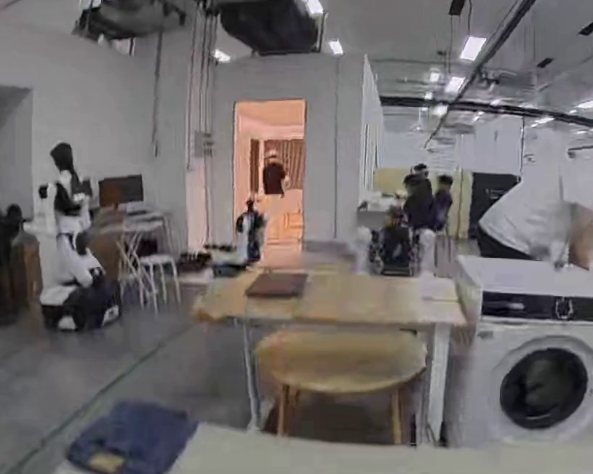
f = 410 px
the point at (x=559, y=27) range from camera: 721.1cm
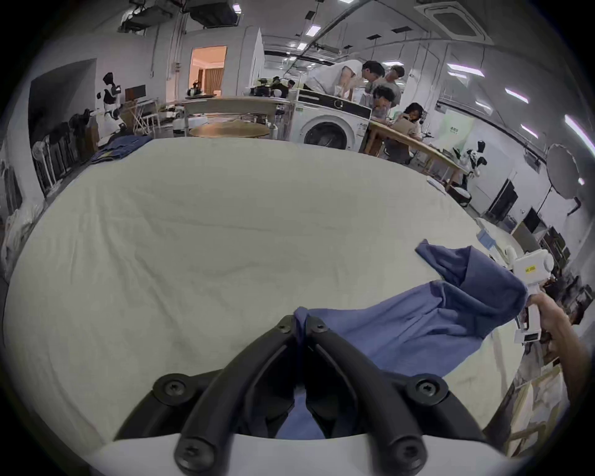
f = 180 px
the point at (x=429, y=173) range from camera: 354.3cm
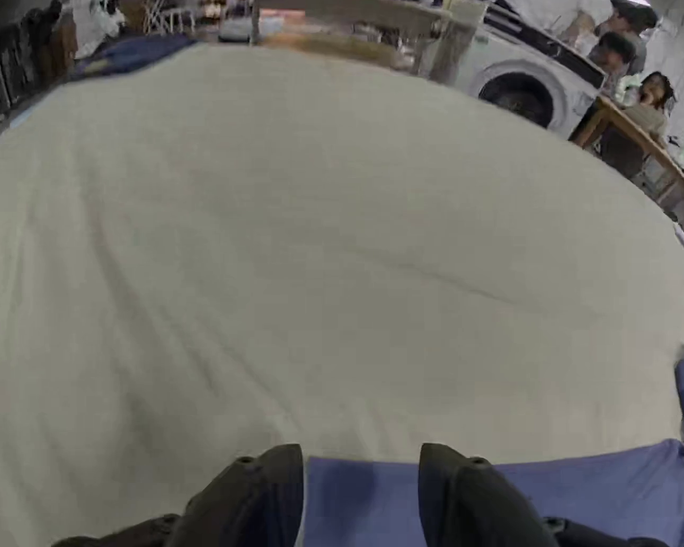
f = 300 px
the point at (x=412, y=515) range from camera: 11.8cm
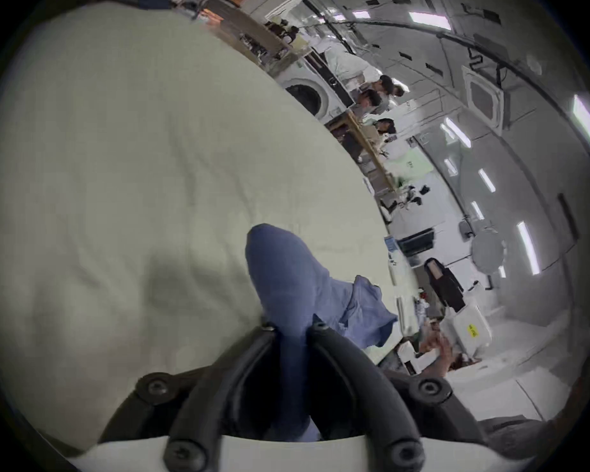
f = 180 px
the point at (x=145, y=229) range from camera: 12.0cm
